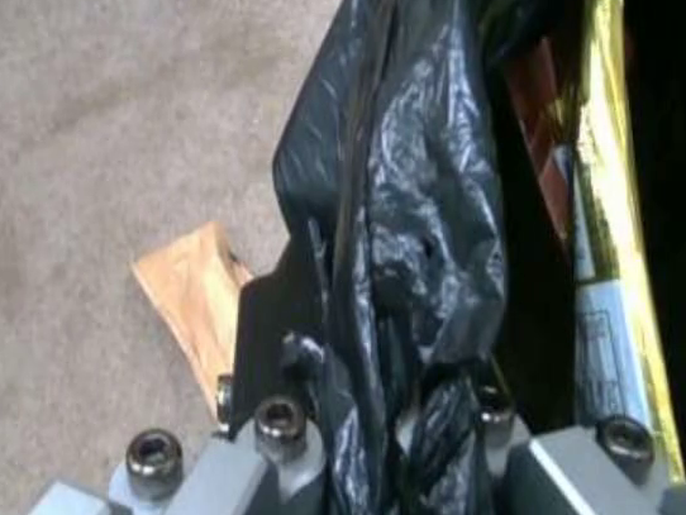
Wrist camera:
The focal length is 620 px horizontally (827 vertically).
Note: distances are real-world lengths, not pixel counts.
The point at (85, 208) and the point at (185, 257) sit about 146 millimetres from each other.
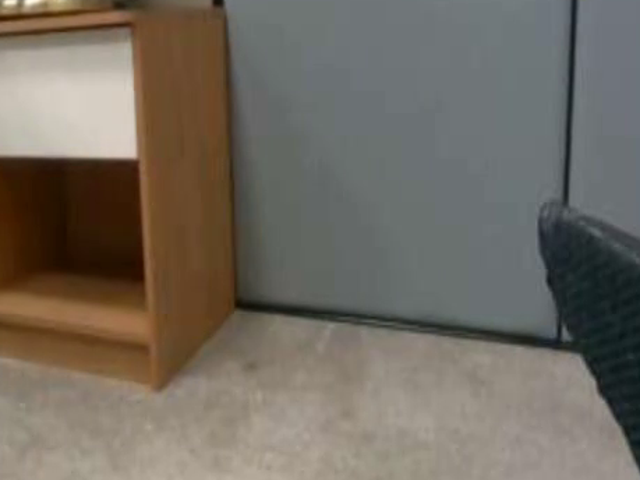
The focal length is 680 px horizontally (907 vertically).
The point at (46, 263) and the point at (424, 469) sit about 789 millimetres from each other.
